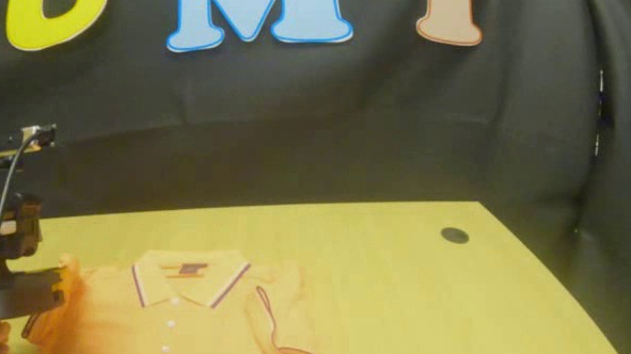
the surface at <400, 325> depth: 37.3 cm
range offset the surface at <531, 119> behind the surface at <488, 288>: 20.2 cm
camera proximity the surface at <349, 303> vs the surface at <135, 83>: the surface at <349, 303>
Distance (the surface at <100, 52>, the surface at <135, 83>): 11.9 cm
the surface at <81, 80> depth estimate: 56.5 cm
est. distance the surface at <81, 80> to the surface at <400, 325>: 76.3 cm
